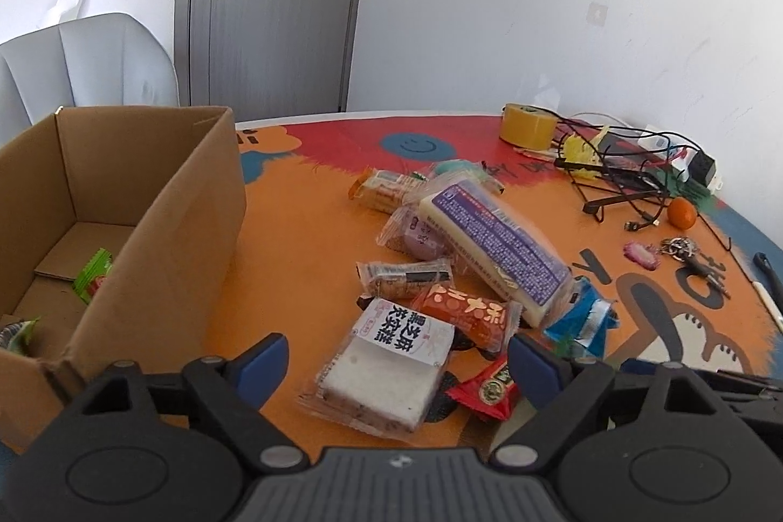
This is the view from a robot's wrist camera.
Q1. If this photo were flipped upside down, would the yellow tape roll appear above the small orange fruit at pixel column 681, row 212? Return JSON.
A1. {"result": "no"}

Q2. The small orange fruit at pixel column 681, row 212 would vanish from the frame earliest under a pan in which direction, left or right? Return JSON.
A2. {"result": "left"}

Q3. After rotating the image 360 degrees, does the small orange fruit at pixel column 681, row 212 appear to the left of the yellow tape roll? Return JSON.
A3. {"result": "no"}

